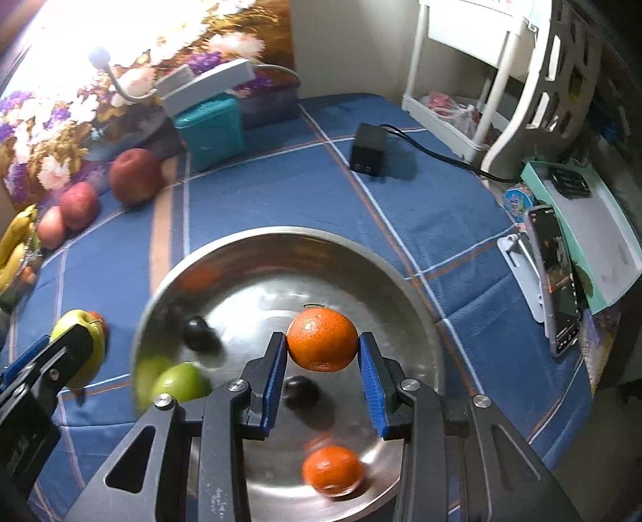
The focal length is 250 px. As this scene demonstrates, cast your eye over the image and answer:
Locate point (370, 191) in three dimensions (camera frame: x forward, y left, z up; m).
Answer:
(0.264, -0.058, 0.096)

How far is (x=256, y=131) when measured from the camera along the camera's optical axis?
324mm

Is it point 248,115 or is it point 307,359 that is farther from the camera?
point 248,115

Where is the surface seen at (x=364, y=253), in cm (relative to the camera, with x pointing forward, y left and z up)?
(18.7, -3.4, 1.8)

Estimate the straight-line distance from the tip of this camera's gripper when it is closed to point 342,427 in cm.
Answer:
8.4

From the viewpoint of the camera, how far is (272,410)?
73 millimetres

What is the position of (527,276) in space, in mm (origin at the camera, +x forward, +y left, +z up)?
(214, -243, 0)

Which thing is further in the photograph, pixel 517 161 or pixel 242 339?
pixel 517 161

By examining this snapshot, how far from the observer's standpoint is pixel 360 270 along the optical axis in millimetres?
192

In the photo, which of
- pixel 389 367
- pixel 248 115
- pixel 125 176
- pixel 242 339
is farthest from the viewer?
pixel 248 115

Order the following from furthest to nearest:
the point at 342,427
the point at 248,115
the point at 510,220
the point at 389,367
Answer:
the point at 248,115
the point at 510,220
the point at 342,427
the point at 389,367

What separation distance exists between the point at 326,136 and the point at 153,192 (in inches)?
9.93

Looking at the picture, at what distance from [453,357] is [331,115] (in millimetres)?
387

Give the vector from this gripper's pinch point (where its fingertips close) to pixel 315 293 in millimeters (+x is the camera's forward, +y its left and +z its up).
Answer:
(77, 5, 22)

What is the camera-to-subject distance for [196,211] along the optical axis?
9.73 inches

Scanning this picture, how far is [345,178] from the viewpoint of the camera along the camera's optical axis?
0.273 m

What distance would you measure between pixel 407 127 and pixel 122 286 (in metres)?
0.468

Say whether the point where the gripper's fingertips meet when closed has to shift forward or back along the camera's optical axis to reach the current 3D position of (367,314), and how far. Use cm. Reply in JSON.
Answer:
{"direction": "forward", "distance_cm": 6.6}

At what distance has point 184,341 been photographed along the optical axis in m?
0.174

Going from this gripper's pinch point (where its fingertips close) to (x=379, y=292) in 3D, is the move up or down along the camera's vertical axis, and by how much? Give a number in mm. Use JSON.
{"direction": "up", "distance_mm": 23}

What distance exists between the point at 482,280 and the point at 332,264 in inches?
6.29

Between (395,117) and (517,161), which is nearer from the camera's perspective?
(517,161)

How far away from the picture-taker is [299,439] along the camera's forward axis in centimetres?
15.6

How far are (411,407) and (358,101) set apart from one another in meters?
0.495

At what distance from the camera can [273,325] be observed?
0.196 m

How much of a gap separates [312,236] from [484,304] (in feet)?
0.585

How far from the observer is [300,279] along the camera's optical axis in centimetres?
20.9
